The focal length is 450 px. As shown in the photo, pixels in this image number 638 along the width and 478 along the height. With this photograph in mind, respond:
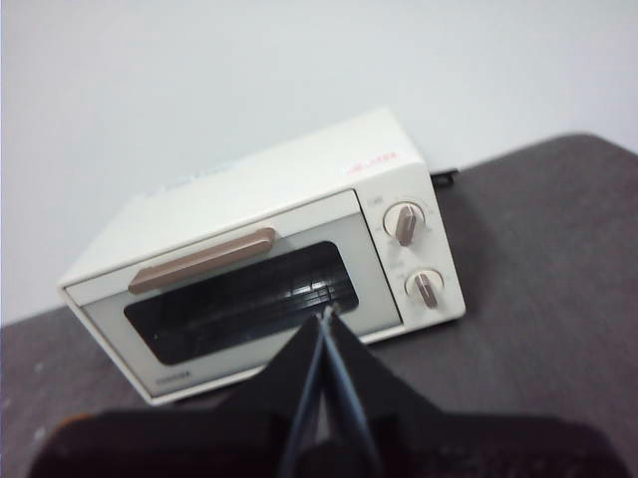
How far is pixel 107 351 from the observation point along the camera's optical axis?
1.524 feet

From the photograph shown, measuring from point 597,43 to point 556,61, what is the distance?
67 mm

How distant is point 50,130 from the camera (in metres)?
0.728

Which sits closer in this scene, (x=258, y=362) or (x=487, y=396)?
(x=487, y=396)

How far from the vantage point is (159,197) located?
21.67 inches

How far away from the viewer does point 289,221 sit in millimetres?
396

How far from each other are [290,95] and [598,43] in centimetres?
49.9

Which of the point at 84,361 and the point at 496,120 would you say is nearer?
the point at 84,361

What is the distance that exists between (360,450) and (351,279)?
352 mm

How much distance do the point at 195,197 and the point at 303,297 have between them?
169mm

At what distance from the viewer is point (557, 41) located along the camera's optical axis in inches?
28.07

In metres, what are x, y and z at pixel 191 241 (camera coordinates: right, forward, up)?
(-0.120, 0.401, -0.004)

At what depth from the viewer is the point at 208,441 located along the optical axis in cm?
5.3

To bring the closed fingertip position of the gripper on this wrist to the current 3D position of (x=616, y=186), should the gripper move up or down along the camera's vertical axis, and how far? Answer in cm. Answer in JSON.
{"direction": "up", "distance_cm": 9.4}

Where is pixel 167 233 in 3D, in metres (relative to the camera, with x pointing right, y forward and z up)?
(-0.152, 0.431, 0.004)

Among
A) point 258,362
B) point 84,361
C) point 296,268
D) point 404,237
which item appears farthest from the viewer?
point 84,361

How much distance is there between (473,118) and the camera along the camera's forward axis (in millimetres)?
766

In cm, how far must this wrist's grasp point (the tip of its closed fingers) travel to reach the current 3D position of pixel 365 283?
30.3

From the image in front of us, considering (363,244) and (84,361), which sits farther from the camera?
(84,361)

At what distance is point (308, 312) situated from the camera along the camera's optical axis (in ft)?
1.482

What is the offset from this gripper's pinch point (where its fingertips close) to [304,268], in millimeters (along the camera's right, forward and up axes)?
(-21, 291, -3)

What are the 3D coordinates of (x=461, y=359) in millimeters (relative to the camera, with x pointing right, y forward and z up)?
(131, 441, -120)

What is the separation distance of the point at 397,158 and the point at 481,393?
22.1 cm

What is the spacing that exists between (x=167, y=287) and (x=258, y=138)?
394 mm

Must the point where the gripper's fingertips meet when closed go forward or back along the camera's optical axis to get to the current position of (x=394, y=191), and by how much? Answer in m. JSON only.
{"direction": "forward", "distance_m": 0.251}

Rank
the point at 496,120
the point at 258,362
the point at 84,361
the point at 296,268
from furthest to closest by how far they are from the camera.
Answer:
1. the point at 496,120
2. the point at 84,361
3. the point at 258,362
4. the point at 296,268

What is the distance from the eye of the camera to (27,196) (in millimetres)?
780
